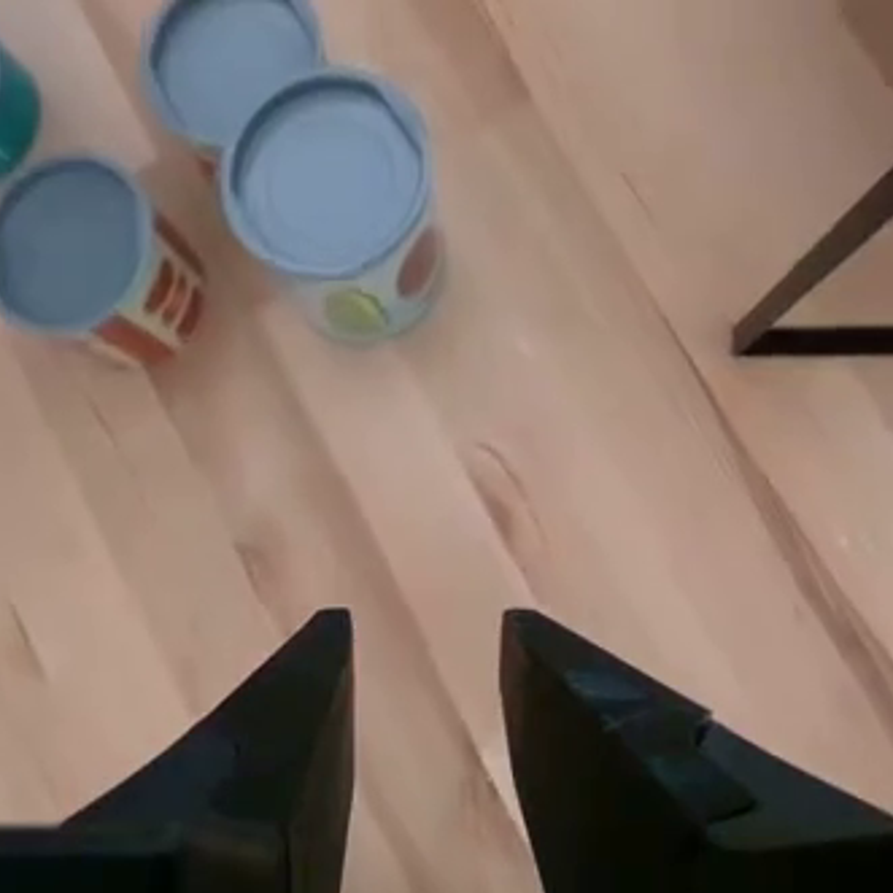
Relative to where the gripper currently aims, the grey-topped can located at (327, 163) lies 2.0 cm left and 5.6 cm up.
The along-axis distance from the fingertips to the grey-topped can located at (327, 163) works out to 19.0 cm.
